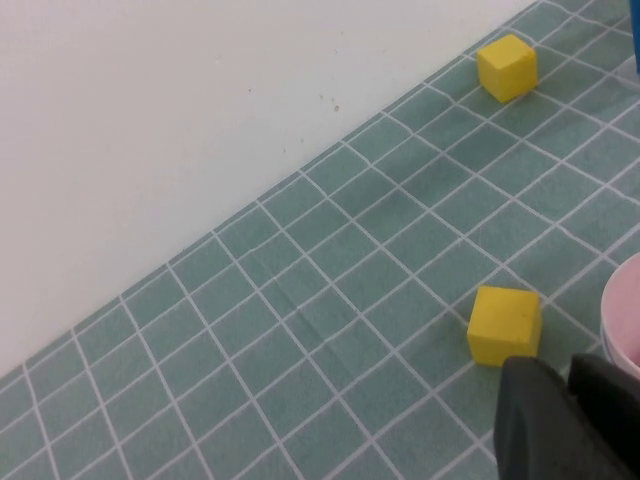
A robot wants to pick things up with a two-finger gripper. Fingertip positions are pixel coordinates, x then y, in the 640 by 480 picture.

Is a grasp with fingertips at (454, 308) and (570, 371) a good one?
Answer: Yes

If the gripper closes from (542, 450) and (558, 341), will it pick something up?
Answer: No

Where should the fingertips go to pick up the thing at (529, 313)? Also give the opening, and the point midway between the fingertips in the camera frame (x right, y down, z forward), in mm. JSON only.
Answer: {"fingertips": [[461, 330], [558, 346]], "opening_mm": 58, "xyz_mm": [114, 57, 377]}

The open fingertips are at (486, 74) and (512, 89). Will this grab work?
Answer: No

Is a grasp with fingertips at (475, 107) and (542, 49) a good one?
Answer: Yes

